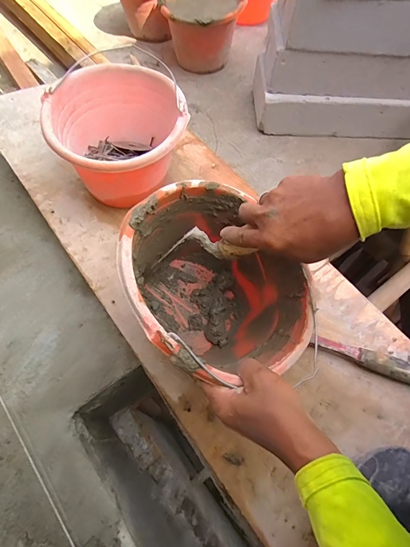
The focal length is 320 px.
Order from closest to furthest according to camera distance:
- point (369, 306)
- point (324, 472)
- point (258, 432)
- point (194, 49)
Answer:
point (324, 472) < point (258, 432) < point (369, 306) < point (194, 49)

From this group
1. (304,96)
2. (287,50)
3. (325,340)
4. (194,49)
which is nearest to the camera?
(325,340)

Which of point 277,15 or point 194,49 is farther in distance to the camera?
point 194,49

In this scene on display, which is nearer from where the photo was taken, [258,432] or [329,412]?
[258,432]

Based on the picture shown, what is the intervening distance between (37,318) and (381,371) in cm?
59.8

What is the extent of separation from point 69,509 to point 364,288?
3.079 ft

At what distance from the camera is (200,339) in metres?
0.497

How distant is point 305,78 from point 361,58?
11.9 centimetres

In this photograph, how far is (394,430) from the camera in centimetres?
47.6

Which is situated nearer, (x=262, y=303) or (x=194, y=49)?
(x=262, y=303)

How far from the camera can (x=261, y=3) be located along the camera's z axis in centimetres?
104.0

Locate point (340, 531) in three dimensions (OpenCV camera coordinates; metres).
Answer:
(0.098, 0.186, 0.232)

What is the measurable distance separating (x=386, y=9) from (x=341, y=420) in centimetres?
75.4

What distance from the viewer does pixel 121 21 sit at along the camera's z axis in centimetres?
116.4

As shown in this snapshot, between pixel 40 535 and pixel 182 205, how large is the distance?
504mm

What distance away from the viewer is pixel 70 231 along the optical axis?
588 millimetres

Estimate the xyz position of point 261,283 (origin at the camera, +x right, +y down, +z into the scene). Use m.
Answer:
(0.085, 0.015, 0.481)

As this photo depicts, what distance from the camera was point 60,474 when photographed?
48.4 centimetres

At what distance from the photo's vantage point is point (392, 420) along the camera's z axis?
1.590 ft

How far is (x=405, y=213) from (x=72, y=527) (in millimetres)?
571

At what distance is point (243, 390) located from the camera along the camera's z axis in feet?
1.057

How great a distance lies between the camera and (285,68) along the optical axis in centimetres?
73.0

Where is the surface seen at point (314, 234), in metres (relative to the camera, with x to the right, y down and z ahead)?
(0.099, -0.036, 0.291)
